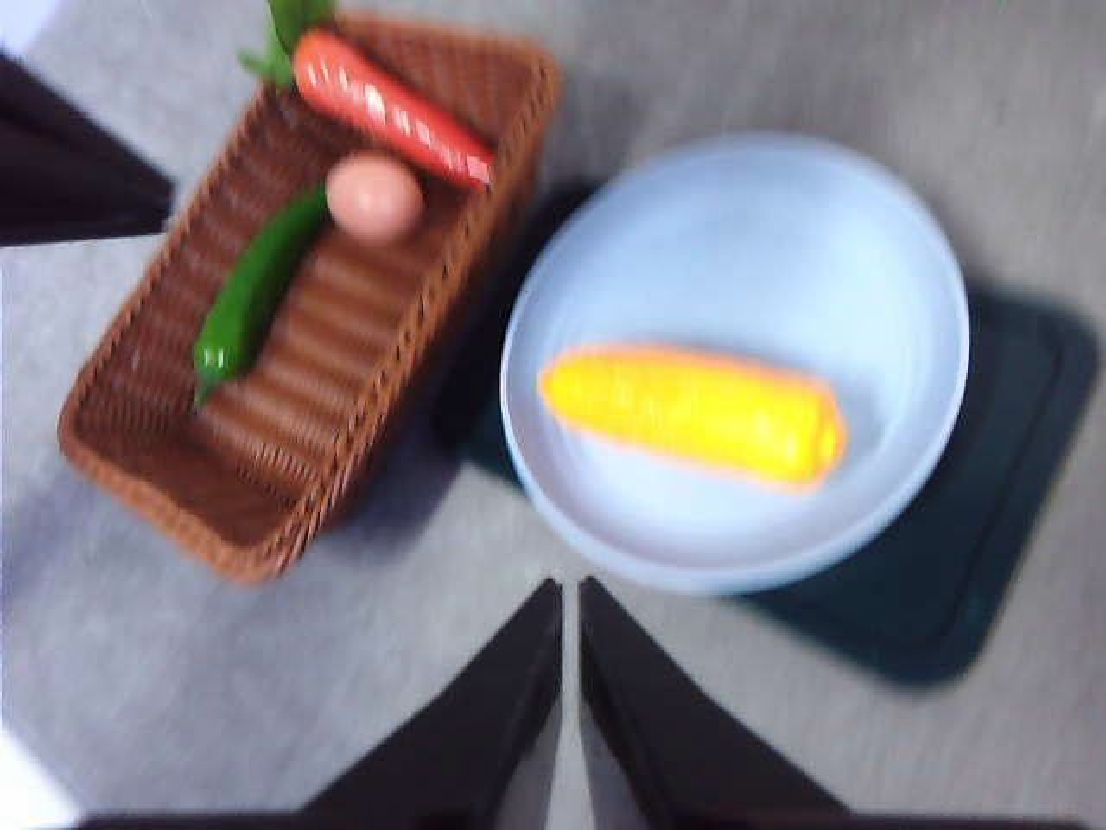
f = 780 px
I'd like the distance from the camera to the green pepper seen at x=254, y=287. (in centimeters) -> approx. 44.1 cm
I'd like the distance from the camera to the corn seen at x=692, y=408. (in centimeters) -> approx. 31.3 cm
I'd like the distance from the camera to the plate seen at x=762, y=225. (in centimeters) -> approx. 36.9 cm
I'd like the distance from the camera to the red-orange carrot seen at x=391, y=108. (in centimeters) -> approx. 42.7 cm
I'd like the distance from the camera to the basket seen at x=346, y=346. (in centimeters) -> approx. 43.6 cm
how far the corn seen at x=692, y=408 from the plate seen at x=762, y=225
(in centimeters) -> approx. 11.2 cm
